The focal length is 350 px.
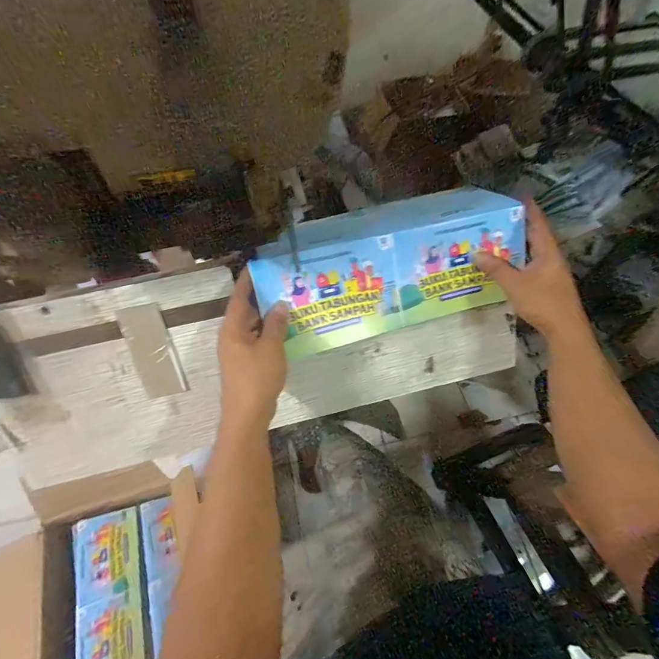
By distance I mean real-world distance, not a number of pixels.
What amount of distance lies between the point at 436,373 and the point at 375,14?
192.9 centimetres

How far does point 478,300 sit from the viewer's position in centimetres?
42.7

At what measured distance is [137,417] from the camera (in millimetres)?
402

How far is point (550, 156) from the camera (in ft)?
3.040

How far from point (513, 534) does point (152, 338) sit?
83.5 centimetres

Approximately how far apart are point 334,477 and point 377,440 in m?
0.555

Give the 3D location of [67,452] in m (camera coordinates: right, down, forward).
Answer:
(-0.298, 0.140, 0.400)

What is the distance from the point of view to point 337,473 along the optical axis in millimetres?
577

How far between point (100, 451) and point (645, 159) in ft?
3.587

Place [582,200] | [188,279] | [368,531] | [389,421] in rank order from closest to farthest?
[188,279] → [368,531] → [582,200] → [389,421]

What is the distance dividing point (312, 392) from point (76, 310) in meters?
0.267

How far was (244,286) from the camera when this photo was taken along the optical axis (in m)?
0.349

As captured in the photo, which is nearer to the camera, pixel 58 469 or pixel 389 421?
pixel 58 469

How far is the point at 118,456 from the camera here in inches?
16.14

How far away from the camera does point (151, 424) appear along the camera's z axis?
16.05 inches

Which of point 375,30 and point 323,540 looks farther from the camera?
point 375,30

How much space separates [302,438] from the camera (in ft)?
3.413

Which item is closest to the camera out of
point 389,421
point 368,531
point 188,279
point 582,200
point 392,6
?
point 188,279

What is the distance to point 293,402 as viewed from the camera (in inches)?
16.88

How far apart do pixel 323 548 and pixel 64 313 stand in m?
0.445

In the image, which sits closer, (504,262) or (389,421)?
(504,262)

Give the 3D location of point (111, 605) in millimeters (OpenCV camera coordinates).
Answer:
(-430, 545, 691)

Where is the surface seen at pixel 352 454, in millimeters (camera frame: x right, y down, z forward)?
(39, 211, 595)
